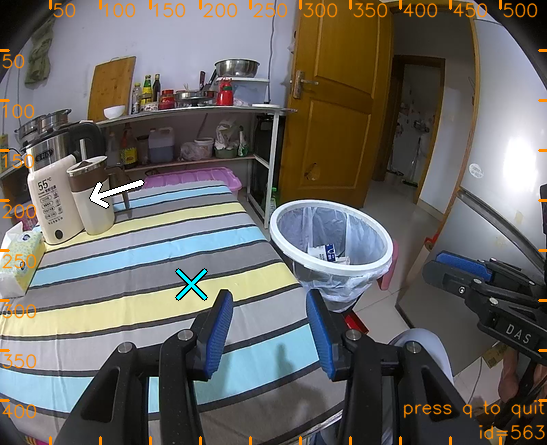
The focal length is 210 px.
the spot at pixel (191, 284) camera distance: 25 cm
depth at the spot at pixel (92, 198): 27 cm
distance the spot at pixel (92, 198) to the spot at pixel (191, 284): 25 cm
